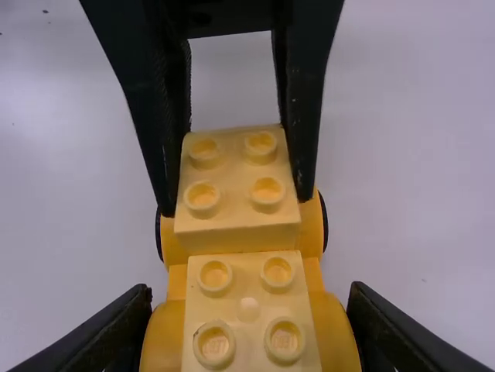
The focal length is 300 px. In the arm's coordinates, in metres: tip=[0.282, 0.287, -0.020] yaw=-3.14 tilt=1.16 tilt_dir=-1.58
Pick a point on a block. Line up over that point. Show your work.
Block: at (248, 318)
Going straight down, the gripper lands at: (250, 300)
Gap right in the picture ≈ -0.001 m
Gap up in the picture ≈ -0.011 m
Picture right, in the arm's axes = (cos(yaw), sin(yaw)) = (cos(-3.14), sin(-3.14)) = (-1.000, -0.002)
Picture up, in the arm's axes = (-sin(yaw), cos(yaw)) = (0.002, -1.000)
Move = gap right × picture right + gap up × picture up = -0.001 × (-1.000, -0.002) + (-0.011) × (0.002, -1.000) = (0.001, 0.011) m
New position = tip + move = (0.282, 0.287) + (0.001, 0.011) = (0.283, 0.298) m
Distance to move = √(0.001² + 0.011²) = 0.011 m
Lined up already (within 0.02 m)? 0.011 < 0.02, so yes
